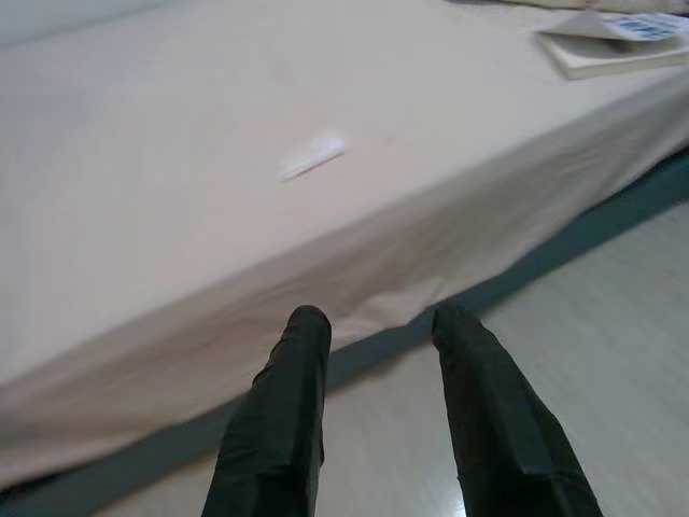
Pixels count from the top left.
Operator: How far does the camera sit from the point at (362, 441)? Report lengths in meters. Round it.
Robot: 0.78
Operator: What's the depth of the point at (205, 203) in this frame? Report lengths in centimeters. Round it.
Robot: 58
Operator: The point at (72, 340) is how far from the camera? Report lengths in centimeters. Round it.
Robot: 47
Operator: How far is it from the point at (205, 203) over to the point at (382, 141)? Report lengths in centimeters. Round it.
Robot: 26
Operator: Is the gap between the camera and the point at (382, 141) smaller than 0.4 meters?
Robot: No.
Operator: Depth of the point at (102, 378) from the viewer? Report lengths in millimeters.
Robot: 499
